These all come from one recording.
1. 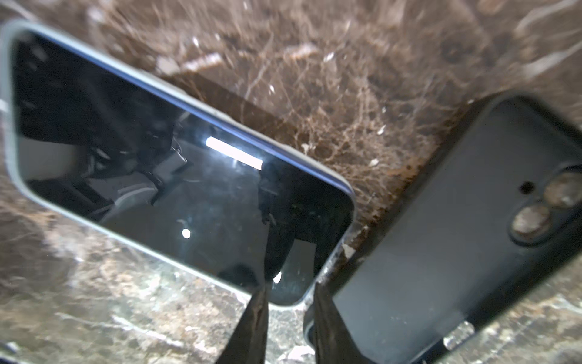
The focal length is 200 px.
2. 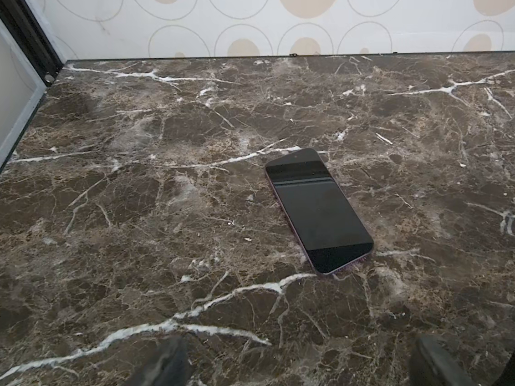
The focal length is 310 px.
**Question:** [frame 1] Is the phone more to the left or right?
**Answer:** Left.

